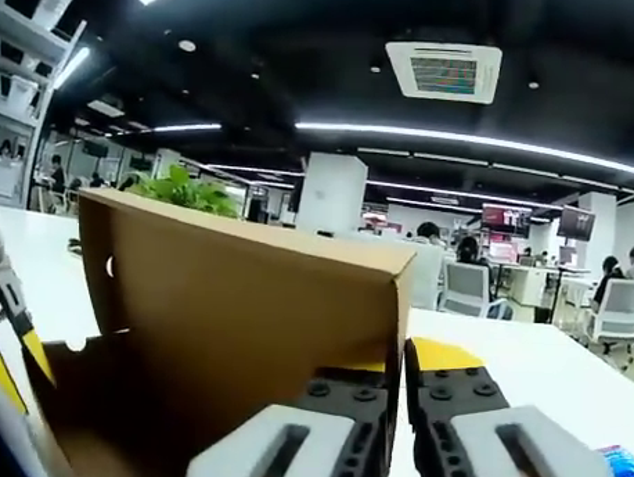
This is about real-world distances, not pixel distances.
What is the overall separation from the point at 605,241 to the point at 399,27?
503.8 centimetres

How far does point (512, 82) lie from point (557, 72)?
48.8cm

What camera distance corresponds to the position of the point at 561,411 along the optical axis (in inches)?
11.08

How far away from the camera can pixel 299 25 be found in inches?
83.61

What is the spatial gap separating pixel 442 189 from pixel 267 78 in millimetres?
3056

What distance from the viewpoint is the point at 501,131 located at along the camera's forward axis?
9.897 feet

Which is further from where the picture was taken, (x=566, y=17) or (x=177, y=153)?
(x=177, y=153)

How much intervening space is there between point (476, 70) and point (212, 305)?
2.618 metres

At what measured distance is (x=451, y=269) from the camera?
2278 mm

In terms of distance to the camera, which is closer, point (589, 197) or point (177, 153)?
point (589, 197)

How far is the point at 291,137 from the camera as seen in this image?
4600mm

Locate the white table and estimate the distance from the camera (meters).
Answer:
[561, 382], 0.374 meters

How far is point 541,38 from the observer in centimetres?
133.5

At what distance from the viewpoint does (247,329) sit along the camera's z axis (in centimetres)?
13.9

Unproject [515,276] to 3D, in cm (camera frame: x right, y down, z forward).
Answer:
(381.0, 85.9, 473.1)

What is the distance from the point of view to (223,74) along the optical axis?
126.29 inches

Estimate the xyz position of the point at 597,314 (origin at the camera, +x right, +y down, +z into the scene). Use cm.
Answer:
(232.1, 77.3, 158.4)
